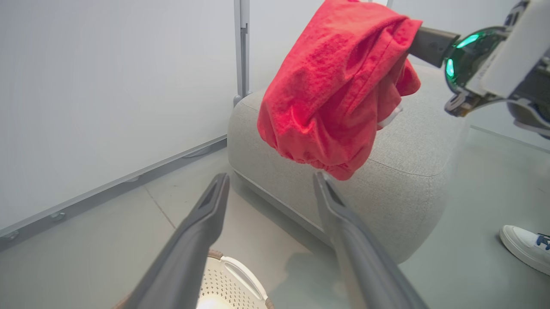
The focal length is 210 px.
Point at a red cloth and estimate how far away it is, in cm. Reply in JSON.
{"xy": [346, 74], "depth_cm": 14.0}
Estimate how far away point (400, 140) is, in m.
0.38
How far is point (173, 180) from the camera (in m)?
0.73
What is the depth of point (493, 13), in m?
0.78
